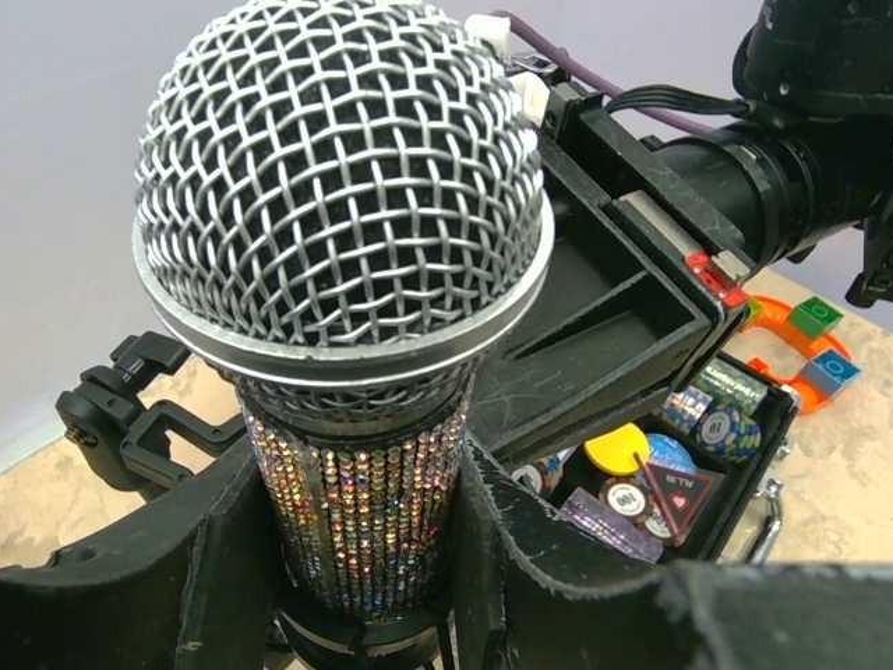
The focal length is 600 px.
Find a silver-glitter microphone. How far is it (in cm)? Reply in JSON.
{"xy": [345, 226], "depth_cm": 6.0}
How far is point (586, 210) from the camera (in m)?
0.184
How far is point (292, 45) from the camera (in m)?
0.061
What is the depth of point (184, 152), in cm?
6.3
